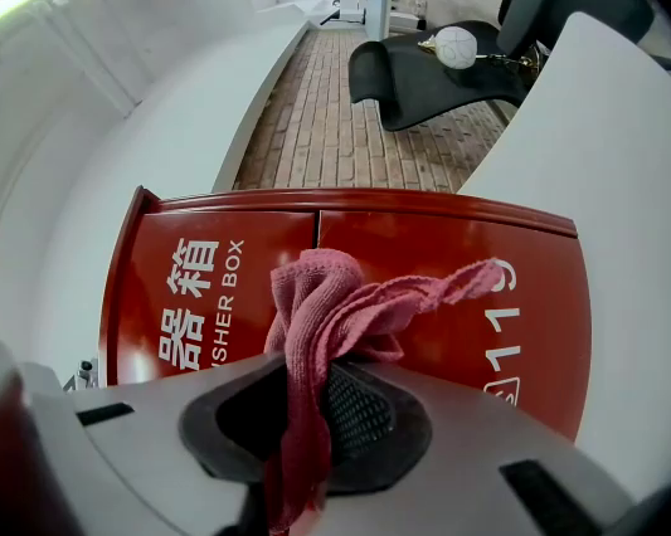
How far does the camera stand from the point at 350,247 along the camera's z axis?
0.436 feet

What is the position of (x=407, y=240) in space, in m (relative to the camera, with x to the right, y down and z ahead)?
(0.052, -0.019, 0.134)

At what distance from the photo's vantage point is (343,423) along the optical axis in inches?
3.22

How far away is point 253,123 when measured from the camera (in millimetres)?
675

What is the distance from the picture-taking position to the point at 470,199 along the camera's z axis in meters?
0.141

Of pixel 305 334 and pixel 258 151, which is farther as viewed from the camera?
pixel 258 151

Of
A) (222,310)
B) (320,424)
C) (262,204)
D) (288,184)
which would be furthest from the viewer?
(288,184)

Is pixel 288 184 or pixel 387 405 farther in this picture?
pixel 288 184

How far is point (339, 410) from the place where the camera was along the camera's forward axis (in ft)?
0.280

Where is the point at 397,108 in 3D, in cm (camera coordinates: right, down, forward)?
(24.9, -59.0, 58.0)

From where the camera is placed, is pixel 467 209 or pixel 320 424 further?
pixel 467 209

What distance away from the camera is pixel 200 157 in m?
0.521

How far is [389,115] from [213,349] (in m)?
0.860

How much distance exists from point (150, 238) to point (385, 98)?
2.659 feet

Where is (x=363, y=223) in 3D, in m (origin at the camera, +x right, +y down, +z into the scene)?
(0.021, -0.032, 0.137)

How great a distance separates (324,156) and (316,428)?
31.36 inches

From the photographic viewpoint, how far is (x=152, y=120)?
0.650 metres

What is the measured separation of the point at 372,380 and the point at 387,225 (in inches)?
4.00

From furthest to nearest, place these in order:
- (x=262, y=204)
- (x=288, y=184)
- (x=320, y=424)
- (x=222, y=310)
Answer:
(x=288, y=184) > (x=262, y=204) > (x=222, y=310) > (x=320, y=424)

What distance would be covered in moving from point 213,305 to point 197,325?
21mm

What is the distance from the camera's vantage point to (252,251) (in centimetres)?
13.1

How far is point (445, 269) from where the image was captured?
0.128m

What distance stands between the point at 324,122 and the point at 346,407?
0.995m
